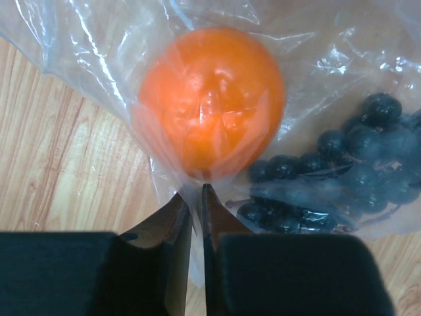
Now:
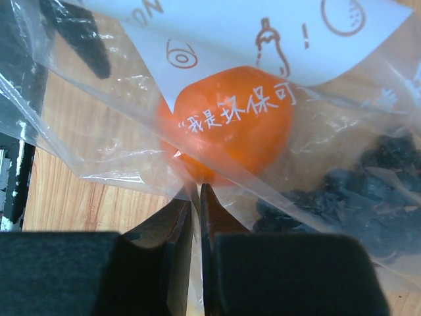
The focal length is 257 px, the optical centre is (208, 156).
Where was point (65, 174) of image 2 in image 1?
[21, 106]
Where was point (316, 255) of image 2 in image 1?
on the gripper
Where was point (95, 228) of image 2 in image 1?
[57, 175]
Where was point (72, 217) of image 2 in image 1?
[27, 161]
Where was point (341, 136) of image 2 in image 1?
[336, 94]
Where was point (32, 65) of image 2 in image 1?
out of view
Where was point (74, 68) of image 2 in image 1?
out of view
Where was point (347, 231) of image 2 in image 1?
[336, 185]
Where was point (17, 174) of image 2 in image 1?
out of view
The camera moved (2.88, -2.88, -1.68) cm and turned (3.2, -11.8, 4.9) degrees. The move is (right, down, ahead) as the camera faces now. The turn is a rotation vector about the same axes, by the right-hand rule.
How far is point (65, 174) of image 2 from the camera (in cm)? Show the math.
Same point in image 1: (21, 106)
Lens distortion: small
Without the rotation = (21, 106) rotated by (-3.2, 11.8, -4.9) degrees = (91, 138)
Shift in y = 138 − 174 = -36 px
Pixels from centre = 138 − 156 = -18 px
Depth = (focal length × move down − pixels from centre × move ahead) ÷ shift = (257 × (-2.88) − (-18) × (-1.68)) ÷ (-36) = (-740.16 − 30.24) ÷ (-36) = -770.4 ÷ (-36) = 21.4 cm
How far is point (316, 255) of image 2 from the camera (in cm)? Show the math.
Same point in image 1: it moves with the camera, so can't triangulate
Depth by eye ≈ 3.2 cm
